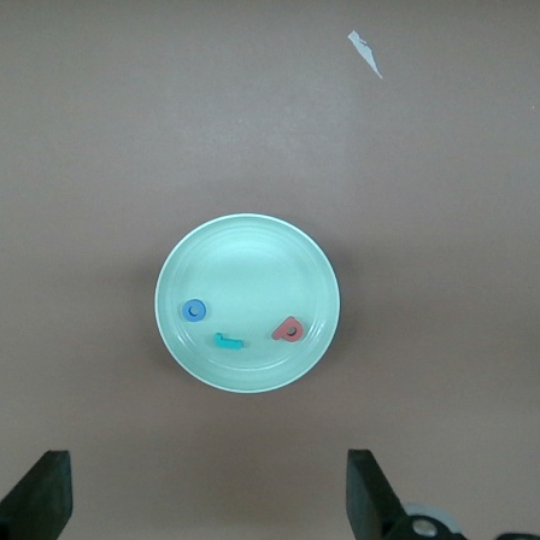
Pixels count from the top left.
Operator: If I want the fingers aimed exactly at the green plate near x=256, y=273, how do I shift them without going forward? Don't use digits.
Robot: right: three centimetres, up: four centimetres
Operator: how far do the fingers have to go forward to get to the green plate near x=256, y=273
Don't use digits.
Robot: thirty-six centimetres
